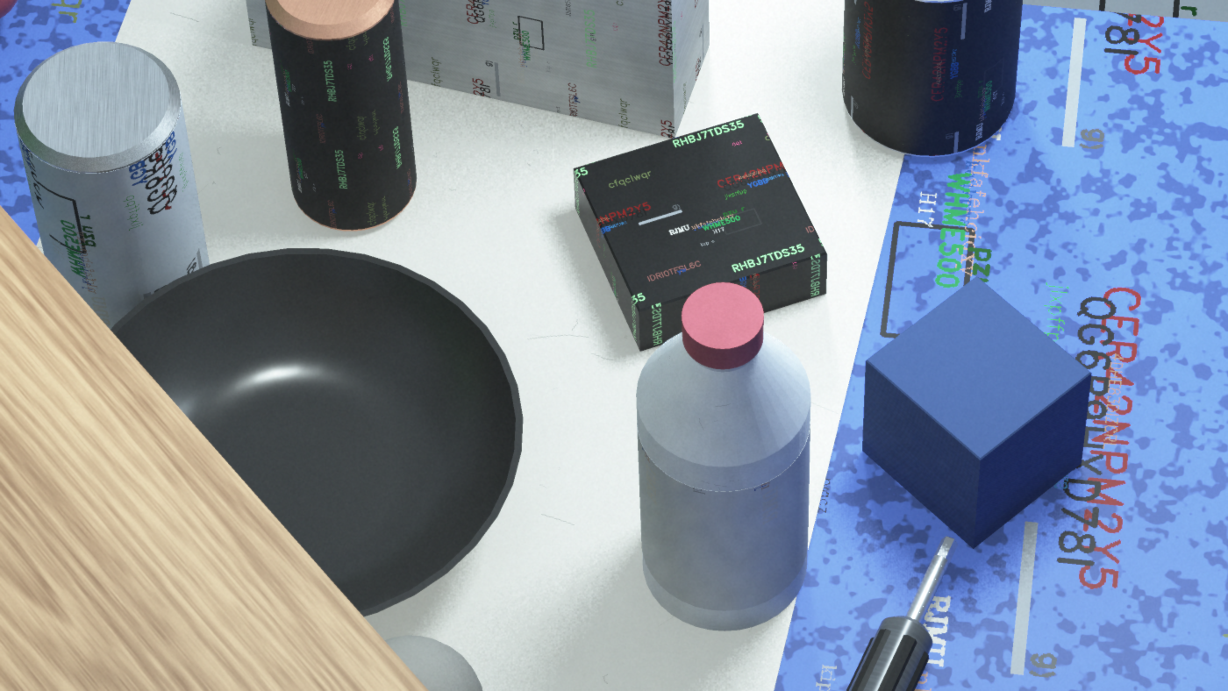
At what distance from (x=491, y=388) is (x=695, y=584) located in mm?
125

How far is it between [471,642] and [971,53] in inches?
12.63

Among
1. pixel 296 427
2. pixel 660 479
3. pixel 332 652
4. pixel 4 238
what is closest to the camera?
pixel 332 652

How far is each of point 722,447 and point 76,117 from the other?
0.299m

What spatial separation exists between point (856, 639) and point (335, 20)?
31.9 centimetres

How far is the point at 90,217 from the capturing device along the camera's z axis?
5.556ft

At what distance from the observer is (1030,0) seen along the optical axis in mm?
2743

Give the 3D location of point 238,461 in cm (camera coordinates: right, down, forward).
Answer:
(-15.2, 4.7, 172.6)

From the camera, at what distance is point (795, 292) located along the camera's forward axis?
1.762 meters

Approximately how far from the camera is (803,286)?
5.776 feet

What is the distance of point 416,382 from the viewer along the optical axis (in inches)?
68.40

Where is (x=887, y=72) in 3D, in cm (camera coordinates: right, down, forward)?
(11.3, -11.3, 177.0)

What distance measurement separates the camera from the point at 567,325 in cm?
176.6

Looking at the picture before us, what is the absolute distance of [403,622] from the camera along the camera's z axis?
1684mm

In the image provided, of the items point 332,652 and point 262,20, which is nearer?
point 332,652

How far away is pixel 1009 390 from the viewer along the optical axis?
1.665m

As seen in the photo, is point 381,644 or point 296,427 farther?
point 296,427

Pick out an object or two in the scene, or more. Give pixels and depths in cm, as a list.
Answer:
- bowl (343, 406): 174.0 cm
- bottle (724, 466): 158.4 cm
